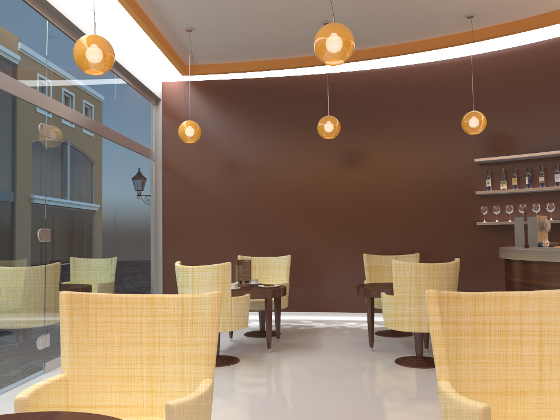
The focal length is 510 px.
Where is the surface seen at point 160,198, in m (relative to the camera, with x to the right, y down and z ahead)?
(-1.91, -0.19, 8.17)

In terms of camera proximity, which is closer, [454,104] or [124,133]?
[124,133]

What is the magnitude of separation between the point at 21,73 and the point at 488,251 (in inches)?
237

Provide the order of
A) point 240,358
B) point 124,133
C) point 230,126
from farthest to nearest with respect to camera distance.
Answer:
point 230,126
point 124,133
point 240,358

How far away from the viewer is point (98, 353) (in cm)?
225

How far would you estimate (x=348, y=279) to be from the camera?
776 cm

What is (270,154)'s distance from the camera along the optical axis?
807 centimetres

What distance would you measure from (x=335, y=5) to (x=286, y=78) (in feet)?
6.89

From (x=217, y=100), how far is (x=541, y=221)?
504cm

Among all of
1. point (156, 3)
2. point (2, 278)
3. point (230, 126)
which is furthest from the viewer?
point (230, 126)

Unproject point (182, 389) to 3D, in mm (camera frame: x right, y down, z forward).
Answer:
(-418, 771, 2192)

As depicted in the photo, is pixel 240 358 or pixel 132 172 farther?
pixel 132 172

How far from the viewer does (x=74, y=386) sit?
7.07 ft

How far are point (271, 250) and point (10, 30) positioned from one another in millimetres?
4731

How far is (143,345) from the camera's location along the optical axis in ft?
7.53

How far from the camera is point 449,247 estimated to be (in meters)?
7.30

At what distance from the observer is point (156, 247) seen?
8.10 meters

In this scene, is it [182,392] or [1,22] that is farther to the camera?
[1,22]

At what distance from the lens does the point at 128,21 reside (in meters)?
6.20

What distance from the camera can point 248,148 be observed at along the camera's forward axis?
26.6 ft

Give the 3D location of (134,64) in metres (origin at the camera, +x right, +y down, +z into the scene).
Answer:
(-2.01, -2.01, 7.07)

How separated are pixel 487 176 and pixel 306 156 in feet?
8.70

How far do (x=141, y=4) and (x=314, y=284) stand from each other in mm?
4541
